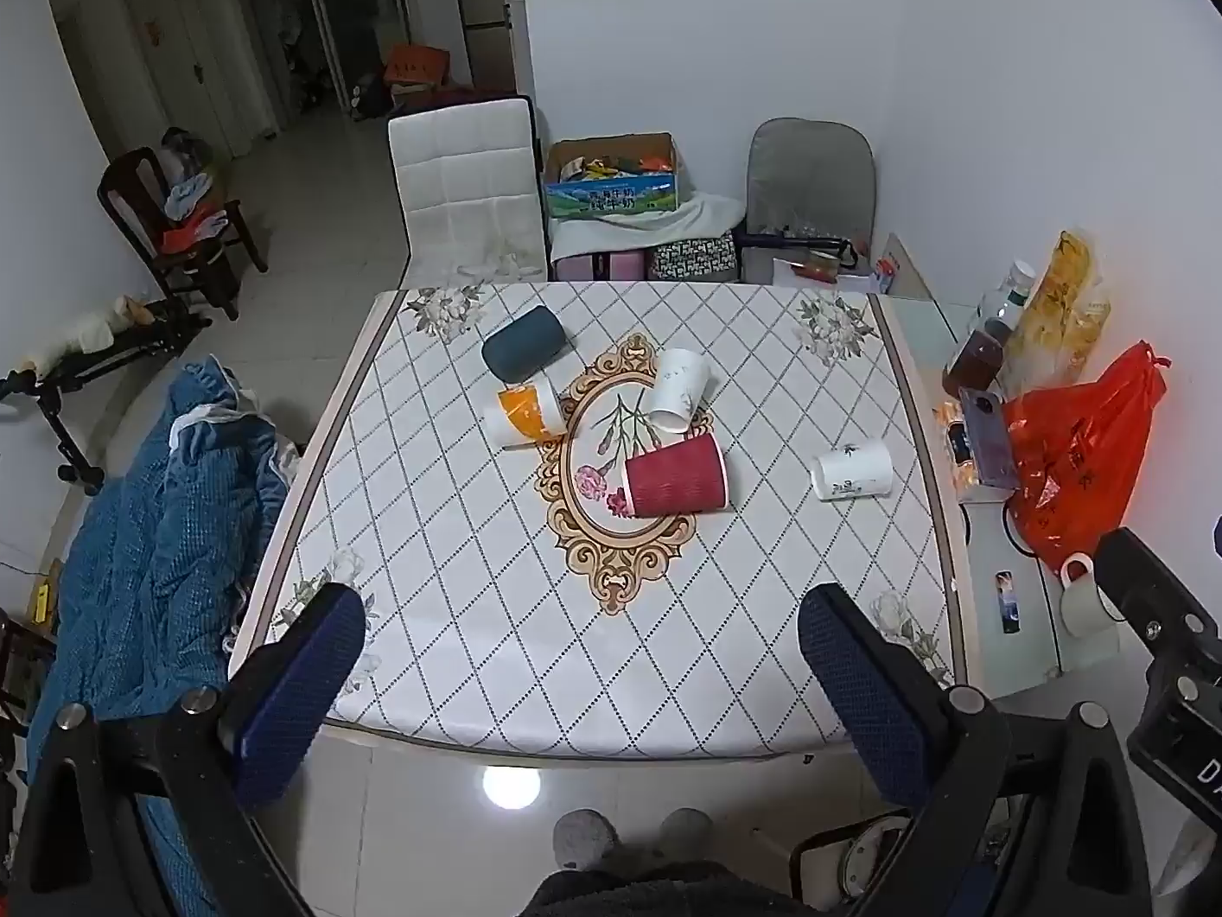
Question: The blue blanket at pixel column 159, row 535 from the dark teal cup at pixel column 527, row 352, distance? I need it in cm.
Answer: 91.0

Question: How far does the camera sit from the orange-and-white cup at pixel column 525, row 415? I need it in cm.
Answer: 61.9

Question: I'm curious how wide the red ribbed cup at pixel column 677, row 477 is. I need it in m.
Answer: 0.075

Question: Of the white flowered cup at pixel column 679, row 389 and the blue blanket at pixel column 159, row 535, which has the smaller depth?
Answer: white flowered cup

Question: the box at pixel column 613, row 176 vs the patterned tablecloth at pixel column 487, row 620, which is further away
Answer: box

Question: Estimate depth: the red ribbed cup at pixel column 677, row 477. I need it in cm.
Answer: 55.0

